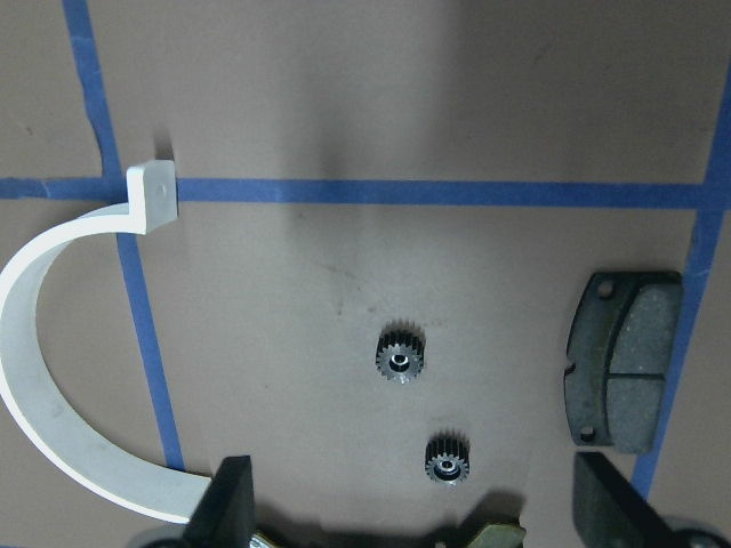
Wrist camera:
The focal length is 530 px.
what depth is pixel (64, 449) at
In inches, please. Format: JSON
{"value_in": 10.6}

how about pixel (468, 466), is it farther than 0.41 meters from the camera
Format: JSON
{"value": false}

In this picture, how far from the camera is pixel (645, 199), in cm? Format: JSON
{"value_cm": 20.8}

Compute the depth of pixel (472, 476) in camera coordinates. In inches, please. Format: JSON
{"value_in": 10.8}

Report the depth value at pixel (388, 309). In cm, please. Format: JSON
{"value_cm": 24.0}

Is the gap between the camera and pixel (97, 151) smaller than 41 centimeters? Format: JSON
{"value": true}

